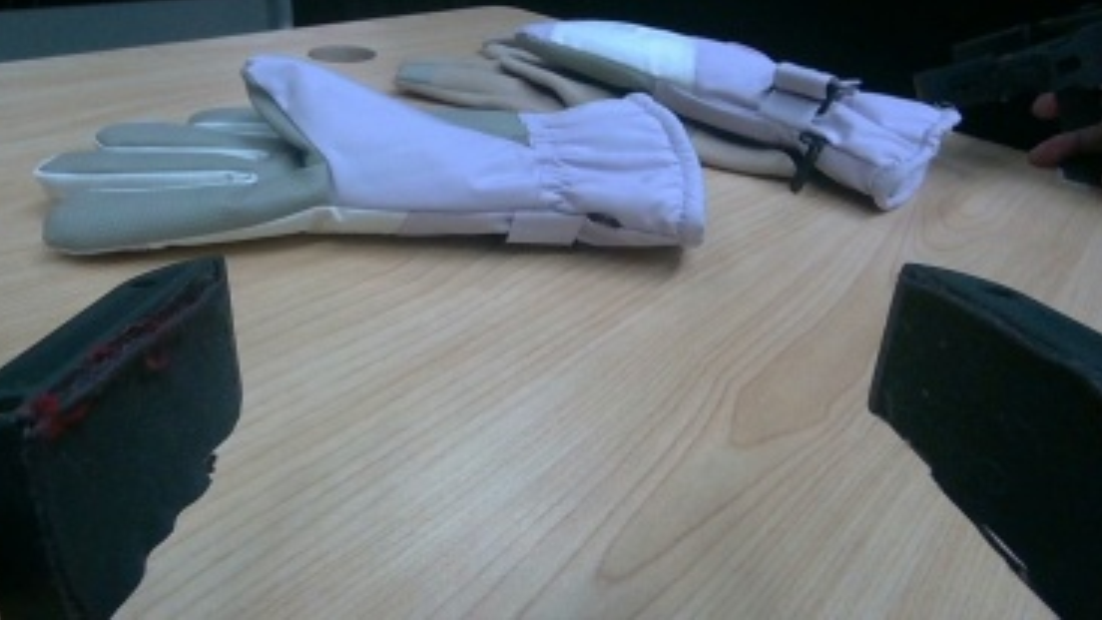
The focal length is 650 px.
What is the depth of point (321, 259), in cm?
24.3
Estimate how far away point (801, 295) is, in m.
0.245
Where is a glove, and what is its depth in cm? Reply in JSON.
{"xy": [345, 163], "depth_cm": 23.8}
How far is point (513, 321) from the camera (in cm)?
21.8
